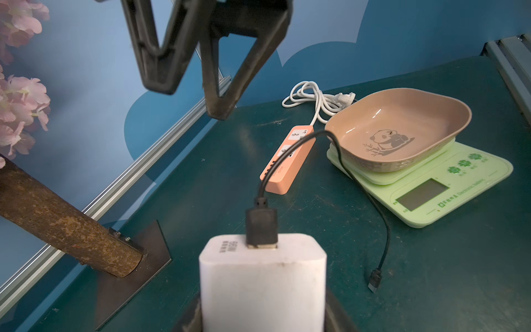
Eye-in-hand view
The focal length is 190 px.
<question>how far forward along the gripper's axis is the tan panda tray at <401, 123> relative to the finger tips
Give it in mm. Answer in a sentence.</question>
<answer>Moving straight along its axis, the tool tip reaches the level of the tan panda tray at <401, 123> after 221 millimeters.</answer>
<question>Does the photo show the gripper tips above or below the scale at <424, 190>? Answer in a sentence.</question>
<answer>In the photo, the gripper tips are below the scale at <424, 190>.</answer>
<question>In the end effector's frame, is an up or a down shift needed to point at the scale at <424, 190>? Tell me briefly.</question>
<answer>Shift down.</answer>
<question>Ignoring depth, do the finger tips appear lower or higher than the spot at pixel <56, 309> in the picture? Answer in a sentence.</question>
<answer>In the picture, the finger tips appear higher than the spot at pixel <56, 309>.</answer>
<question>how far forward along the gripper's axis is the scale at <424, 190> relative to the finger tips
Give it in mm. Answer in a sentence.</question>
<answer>Moving straight along its axis, the tool tip reaches the level of the scale at <424, 190> after 130 millimeters.</answer>
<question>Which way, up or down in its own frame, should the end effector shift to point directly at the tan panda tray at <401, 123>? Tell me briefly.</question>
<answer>The gripper should go up.</answer>
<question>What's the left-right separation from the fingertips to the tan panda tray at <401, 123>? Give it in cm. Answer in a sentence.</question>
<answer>The left/right displacement of the tan panda tray at <401, 123> relative to the tool tip is 20.8 centimeters to the right.</answer>
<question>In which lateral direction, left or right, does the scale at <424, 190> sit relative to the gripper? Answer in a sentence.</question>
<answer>To reach the scale at <424, 190>, the hand has to go right.</answer>
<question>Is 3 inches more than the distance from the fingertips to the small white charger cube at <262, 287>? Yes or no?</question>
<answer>yes</answer>
